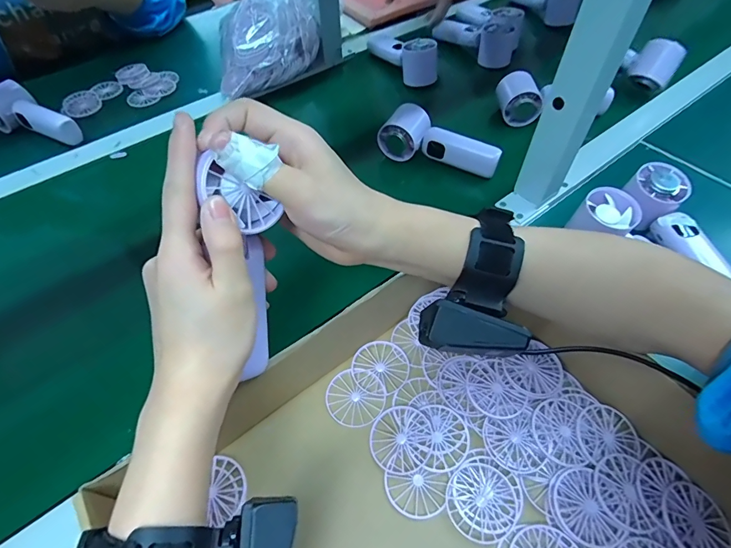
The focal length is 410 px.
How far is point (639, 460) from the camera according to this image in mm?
311

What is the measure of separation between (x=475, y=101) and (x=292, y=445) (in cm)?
65.8

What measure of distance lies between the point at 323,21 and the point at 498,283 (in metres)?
0.57

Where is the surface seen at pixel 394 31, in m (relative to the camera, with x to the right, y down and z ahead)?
(0.053, -0.439, 0.740)

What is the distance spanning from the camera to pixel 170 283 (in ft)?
0.72

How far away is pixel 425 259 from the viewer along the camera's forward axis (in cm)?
27.0

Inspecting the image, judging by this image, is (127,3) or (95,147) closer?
(95,147)

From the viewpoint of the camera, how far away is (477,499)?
0.30 m

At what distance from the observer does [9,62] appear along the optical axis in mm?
670

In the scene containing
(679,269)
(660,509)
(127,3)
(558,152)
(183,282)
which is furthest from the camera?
(127,3)

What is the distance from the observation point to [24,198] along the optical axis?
72.5cm

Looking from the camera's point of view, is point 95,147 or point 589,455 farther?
point 95,147

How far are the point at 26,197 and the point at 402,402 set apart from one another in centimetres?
77.2

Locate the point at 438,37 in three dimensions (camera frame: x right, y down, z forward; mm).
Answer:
(130, -421, 729)

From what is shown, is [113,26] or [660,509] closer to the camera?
[660,509]

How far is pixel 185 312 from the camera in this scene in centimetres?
22.0

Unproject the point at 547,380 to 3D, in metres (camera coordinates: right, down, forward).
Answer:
(0.155, 0.091, 0.347)

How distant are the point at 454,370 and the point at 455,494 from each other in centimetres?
9.6

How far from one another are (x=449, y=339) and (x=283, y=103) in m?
0.58

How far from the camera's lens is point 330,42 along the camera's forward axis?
2.175 feet

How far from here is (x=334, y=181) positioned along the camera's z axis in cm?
24.6

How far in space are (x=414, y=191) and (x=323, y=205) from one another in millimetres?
367

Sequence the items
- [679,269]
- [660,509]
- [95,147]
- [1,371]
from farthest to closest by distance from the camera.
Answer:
[1,371] → [95,147] → [660,509] → [679,269]
